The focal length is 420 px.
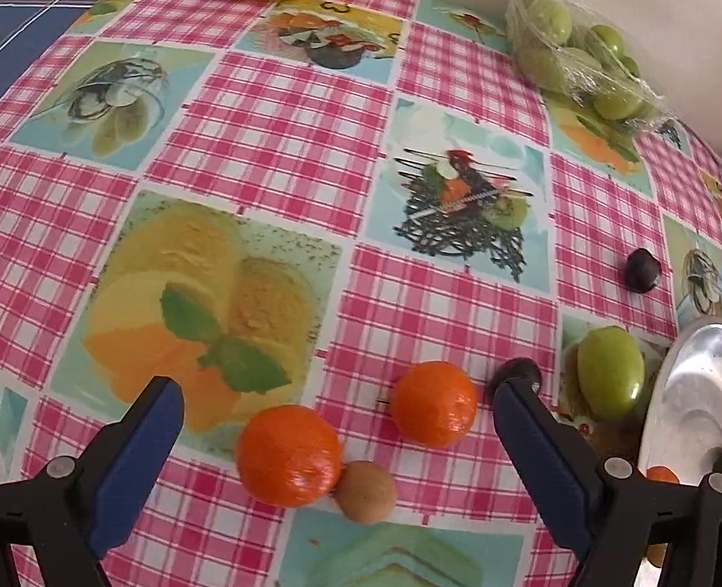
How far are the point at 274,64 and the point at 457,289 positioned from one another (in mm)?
194

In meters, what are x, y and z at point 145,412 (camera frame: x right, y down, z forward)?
(-0.051, 0.029, 0.087)

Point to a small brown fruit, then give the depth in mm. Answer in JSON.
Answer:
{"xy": [366, 490], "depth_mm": 145}

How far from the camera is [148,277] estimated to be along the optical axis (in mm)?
179

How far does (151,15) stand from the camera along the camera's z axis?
25.6cm

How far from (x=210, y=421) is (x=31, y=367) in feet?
0.31

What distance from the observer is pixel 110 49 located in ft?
0.76

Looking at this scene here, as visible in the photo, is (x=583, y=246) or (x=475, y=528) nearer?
(x=475, y=528)

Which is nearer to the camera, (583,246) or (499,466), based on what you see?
(499,466)

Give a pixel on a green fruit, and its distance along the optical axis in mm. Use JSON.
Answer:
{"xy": [610, 371], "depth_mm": 180}

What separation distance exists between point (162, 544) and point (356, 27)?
14.69 inches

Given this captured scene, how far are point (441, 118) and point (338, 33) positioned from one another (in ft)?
0.37

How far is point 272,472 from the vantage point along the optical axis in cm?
13.1

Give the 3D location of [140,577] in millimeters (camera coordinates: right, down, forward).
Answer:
(-90, 123, 126)

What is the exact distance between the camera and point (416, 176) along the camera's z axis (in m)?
0.24

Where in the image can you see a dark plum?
[519,371]

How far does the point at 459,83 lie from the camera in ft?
0.92

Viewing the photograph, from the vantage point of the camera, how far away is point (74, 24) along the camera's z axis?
0.784 feet

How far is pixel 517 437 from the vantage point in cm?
9.9

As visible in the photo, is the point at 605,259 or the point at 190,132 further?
the point at 605,259
